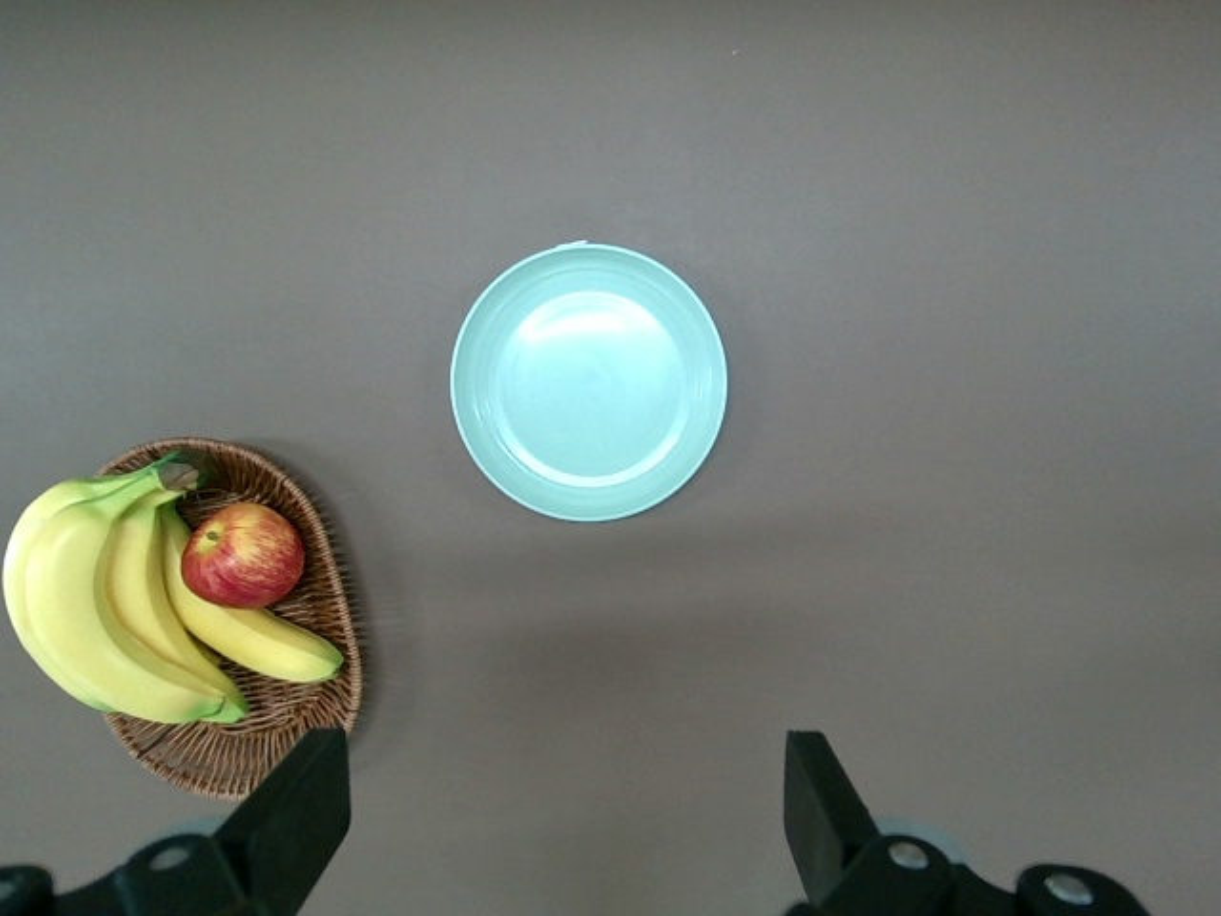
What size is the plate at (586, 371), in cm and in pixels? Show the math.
True span ≈ 19.8 cm
Edge pixels: (588, 243), (588, 520)
Apparent span = 520 - 243 = 277 px
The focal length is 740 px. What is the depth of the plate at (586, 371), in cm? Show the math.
Depth = focal length × true span / apparent span = 740 × 19.8 / 277 = 52.9 cm
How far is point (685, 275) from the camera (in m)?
0.542
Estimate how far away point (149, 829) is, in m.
0.599
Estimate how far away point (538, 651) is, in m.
0.574
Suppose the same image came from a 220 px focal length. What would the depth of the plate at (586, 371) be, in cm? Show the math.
Depth = focal length × true span / apparent span = 220 × 19.8 / 277 = 15.7 cm
